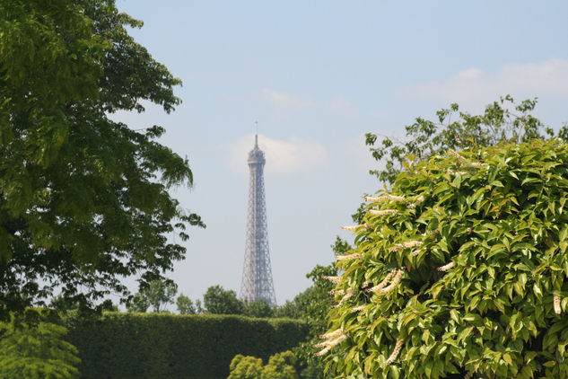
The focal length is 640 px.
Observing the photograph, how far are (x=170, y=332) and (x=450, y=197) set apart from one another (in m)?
30.5

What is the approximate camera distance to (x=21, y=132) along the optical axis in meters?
10.2

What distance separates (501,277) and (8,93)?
750 cm

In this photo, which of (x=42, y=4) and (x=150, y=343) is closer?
(x=42, y=4)

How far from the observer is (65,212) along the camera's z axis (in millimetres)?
10562

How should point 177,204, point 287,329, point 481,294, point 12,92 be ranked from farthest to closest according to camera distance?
point 287,329
point 177,204
point 12,92
point 481,294

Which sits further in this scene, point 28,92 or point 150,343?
point 150,343

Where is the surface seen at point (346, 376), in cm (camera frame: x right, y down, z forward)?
(61, 182, 626)

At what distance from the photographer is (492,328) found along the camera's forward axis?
5.44 m

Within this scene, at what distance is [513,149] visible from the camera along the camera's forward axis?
5.96 meters

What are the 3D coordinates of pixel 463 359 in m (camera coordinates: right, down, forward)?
(1.53, 1.45, 5.48)

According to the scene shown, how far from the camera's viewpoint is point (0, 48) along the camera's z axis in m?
8.41

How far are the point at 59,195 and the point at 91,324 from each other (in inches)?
323

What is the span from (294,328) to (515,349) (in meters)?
37.3

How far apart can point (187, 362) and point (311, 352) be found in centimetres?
1830

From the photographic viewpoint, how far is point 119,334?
32.1 m

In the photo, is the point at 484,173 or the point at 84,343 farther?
the point at 84,343

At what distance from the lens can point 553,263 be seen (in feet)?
17.3

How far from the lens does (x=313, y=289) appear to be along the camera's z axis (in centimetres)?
2022

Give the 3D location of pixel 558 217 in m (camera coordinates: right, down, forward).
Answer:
(2.32, 0.24, 5.45)

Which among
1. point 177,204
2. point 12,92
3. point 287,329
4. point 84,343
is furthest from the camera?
point 287,329

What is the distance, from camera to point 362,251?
20.9 feet

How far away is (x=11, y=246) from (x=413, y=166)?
30.3ft
